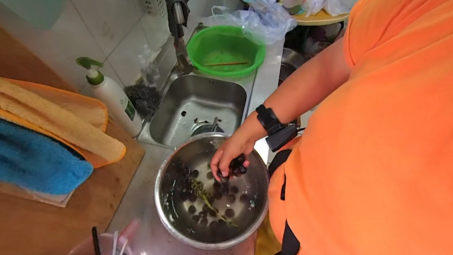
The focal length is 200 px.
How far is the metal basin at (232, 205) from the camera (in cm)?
53.5
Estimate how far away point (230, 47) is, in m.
0.867
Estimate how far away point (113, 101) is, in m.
0.528
